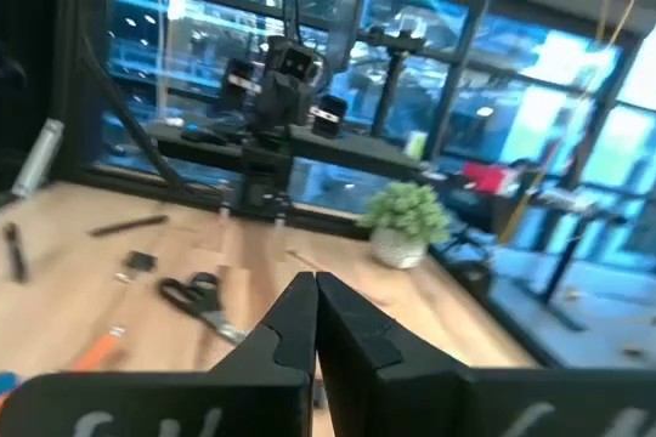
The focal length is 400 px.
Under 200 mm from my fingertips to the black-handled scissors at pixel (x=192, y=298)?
No.
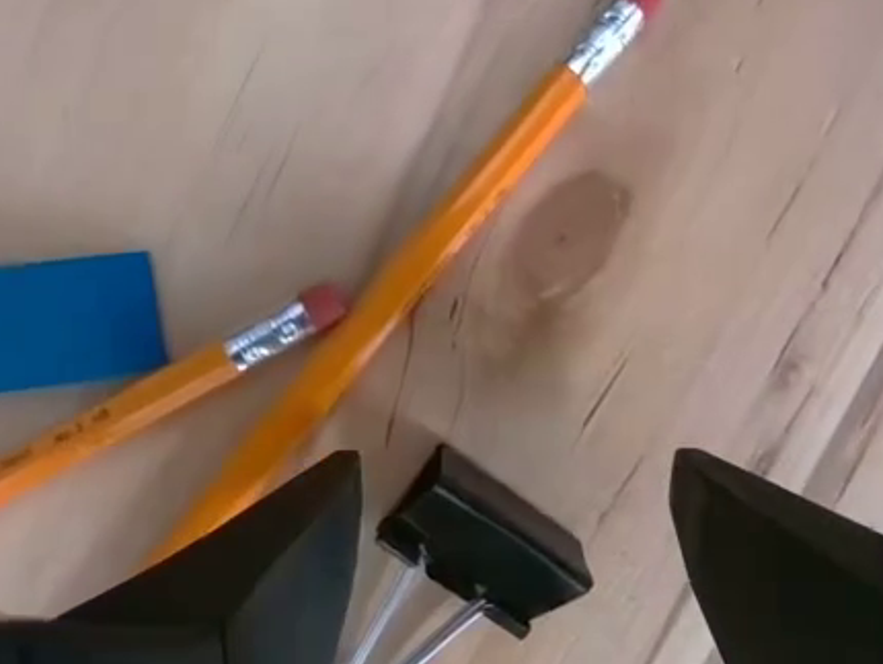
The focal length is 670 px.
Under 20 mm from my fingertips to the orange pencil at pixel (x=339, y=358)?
No.
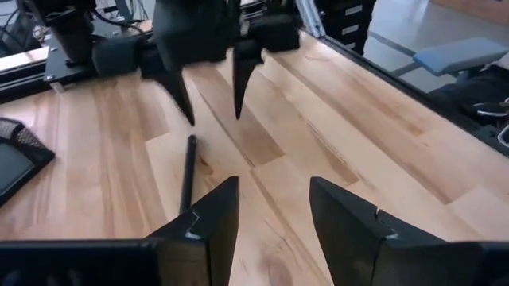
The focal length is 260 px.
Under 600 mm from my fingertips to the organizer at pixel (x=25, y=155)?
Yes.
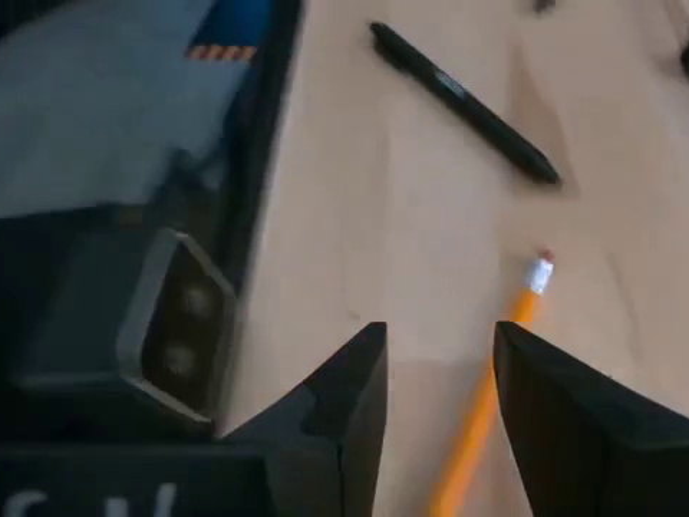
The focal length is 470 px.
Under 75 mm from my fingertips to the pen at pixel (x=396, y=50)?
No.
